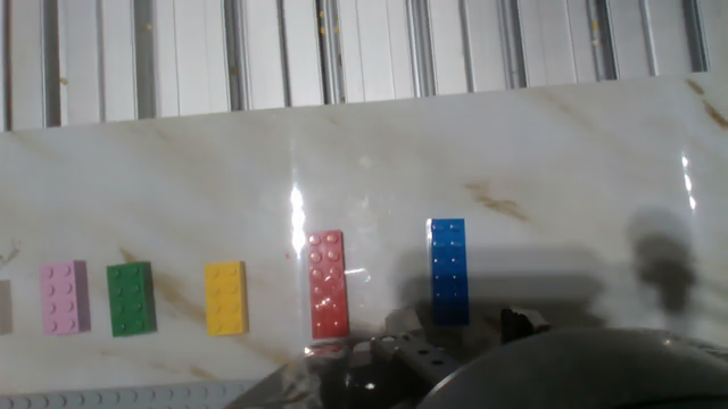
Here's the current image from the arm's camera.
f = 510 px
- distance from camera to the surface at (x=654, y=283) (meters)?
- about 0.244 meters
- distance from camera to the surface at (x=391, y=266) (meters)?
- about 0.243 meters
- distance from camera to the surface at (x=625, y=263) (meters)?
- about 0.244 meters
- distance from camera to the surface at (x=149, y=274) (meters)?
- about 0.240 meters
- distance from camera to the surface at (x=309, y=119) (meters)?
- about 0.250 meters
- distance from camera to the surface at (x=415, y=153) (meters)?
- about 0.249 meters
